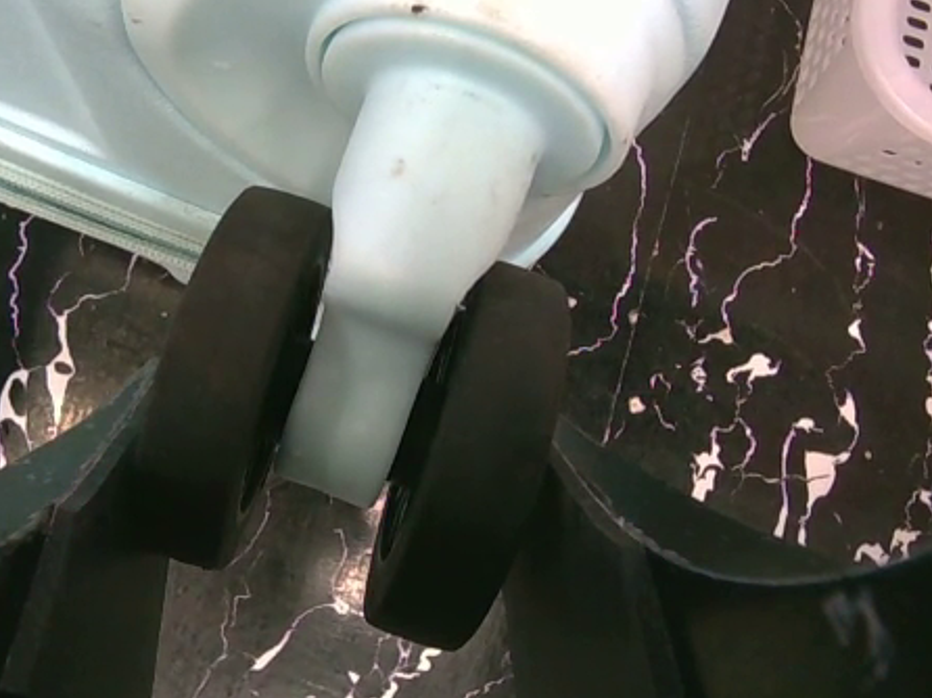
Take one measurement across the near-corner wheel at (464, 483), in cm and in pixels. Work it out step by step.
Actual size ≈ 5.4 cm
Endpoints: (411, 637), (537, 274)
Apparent size = √((537 − 411)² + (637 − 274)²) = 384 px
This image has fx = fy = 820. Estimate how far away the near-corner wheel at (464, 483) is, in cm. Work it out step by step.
Distance from the camera = focal length × actual size / apparent size = 820 × 5.4 / 384 = 11.5 cm
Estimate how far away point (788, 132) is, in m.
0.358
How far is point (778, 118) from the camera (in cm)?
35.9
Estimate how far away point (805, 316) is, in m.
0.342
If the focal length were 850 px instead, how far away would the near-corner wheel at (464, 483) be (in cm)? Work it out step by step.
Distance from the camera = focal length × actual size / apparent size = 850 × 5.4 / 384 = 12.0 cm
